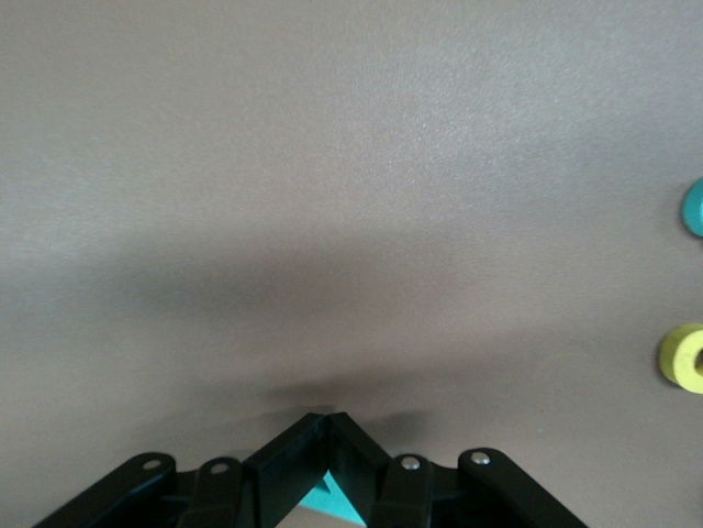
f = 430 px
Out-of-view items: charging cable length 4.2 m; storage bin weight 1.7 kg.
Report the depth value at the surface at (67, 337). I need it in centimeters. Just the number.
15.5
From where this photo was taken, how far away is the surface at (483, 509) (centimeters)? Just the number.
9.7
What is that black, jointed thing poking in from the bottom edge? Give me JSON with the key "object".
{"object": "robot gripper"}
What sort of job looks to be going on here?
Handling small colourful objects
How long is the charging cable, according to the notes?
4.2 m
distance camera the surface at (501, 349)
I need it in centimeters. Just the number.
15.8
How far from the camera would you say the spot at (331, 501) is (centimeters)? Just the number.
15.4
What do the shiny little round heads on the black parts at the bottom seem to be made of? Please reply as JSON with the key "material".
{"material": "metal"}
